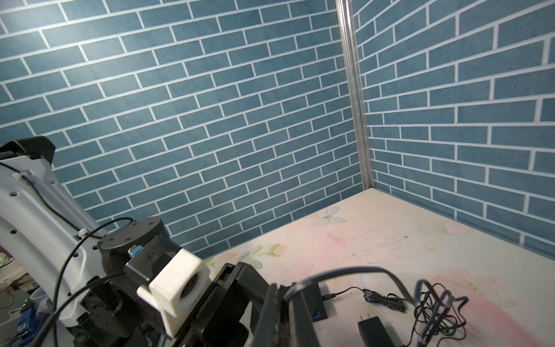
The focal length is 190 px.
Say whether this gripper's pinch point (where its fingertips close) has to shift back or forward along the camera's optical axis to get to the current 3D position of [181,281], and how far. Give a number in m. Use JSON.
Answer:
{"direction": "forward", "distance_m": 0.039}

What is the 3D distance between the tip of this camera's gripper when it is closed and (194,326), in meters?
0.134

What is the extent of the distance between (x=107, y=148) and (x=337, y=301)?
2.260 ft

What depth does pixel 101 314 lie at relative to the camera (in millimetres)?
230

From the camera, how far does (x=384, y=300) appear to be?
34.3 cm

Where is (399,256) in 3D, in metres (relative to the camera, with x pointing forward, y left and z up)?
(0.437, -0.261, -0.156)

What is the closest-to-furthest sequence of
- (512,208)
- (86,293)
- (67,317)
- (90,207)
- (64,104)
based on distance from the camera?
1. (86,293)
2. (67,317)
3. (512,208)
4. (64,104)
5. (90,207)

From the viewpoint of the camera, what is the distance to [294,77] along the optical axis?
2.097 ft

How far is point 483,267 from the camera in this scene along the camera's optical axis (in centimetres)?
36.1

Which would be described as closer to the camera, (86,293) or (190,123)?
(86,293)

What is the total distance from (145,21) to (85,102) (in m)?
0.249

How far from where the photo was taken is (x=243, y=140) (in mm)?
641

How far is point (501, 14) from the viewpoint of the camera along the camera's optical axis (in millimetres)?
325

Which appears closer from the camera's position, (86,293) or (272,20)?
(86,293)

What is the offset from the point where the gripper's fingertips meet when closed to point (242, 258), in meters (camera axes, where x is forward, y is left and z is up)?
(0.493, 0.119, -0.164)

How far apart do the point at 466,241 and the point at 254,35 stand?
73.1cm

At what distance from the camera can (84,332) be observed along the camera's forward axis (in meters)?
0.275

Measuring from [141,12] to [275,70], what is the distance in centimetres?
36.5

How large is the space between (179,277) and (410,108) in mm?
634

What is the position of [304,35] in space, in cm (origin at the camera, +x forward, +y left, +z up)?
(61.6, -7.0, 43.4)

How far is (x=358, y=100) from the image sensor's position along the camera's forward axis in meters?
0.701

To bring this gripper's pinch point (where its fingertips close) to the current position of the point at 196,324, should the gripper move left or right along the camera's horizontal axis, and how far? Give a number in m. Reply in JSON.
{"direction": "left", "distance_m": 0.077}

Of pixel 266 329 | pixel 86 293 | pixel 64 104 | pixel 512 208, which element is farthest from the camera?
pixel 64 104

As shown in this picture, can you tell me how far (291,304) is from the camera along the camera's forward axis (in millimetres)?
76

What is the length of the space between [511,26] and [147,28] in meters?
0.755

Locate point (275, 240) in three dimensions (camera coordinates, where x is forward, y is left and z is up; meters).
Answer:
(0.618, 0.020, -0.174)

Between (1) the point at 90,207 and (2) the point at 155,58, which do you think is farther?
(1) the point at 90,207
